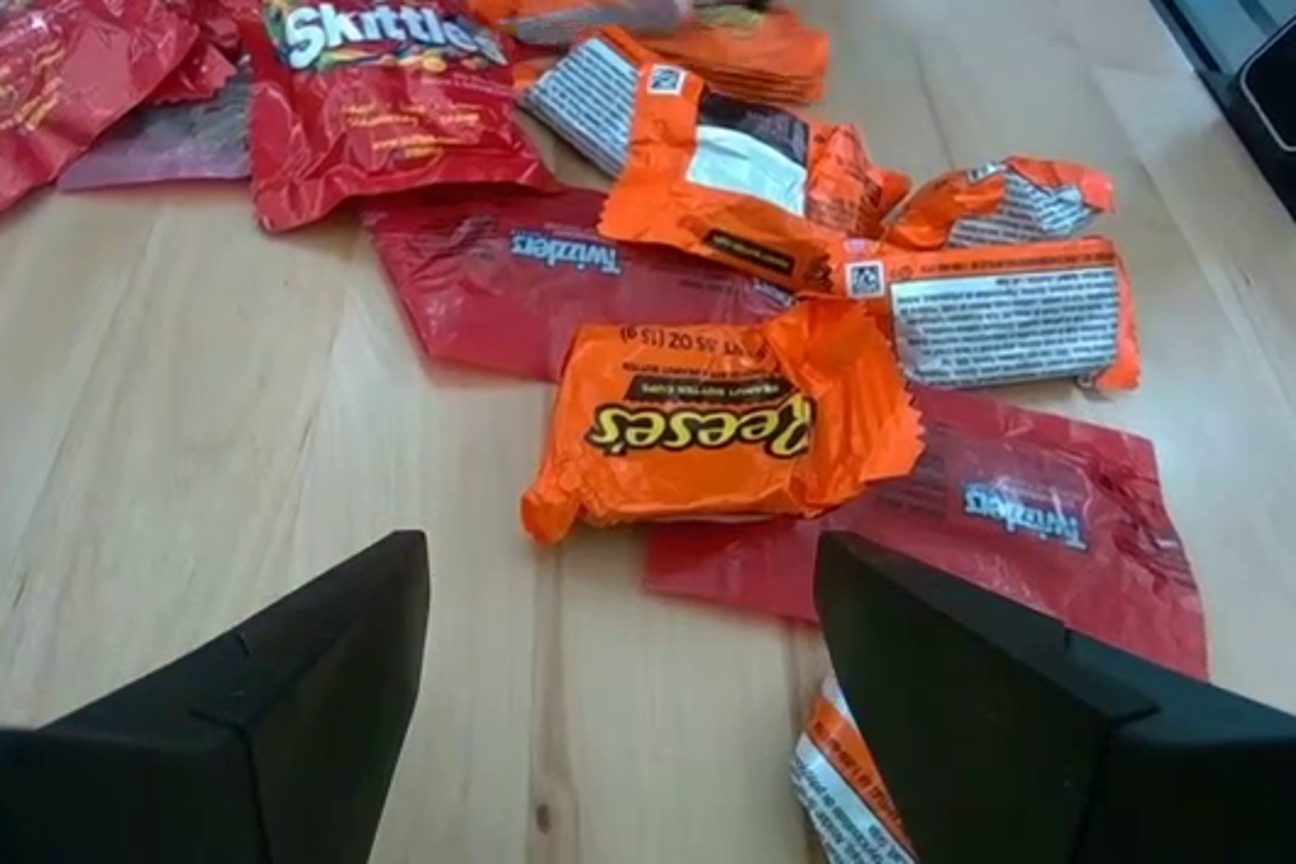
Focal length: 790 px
Measured from the camera, the closer of the pale pink packet near column 179, row 142 and the red candy packet near column 1026, row 508 is the red candy packet.
Along the camera's viewing axis, the orange packet near column 721, row 421 is 15 centimeters out.
The overall length of the orange packet near column 721, row 421 works out to 7 centimeters.
